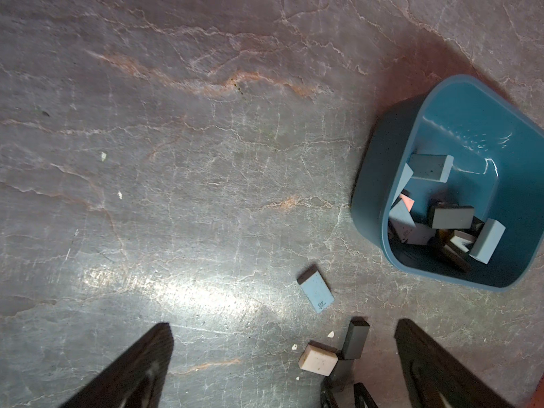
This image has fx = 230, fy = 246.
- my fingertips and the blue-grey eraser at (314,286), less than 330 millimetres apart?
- Yes
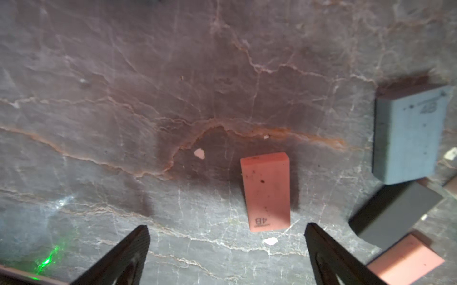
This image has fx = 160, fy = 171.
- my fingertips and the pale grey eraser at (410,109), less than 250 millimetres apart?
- Yes
